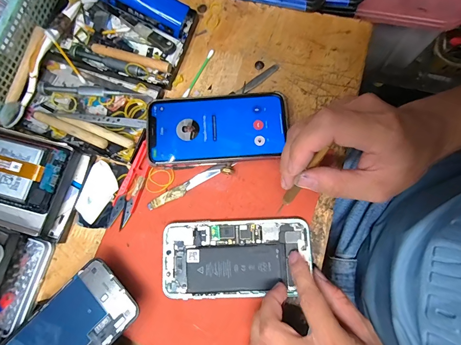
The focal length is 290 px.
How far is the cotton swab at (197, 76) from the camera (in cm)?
34.8
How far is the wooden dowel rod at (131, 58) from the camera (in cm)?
34.9
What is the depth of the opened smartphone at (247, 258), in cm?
29.7
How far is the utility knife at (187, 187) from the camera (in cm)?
31.7
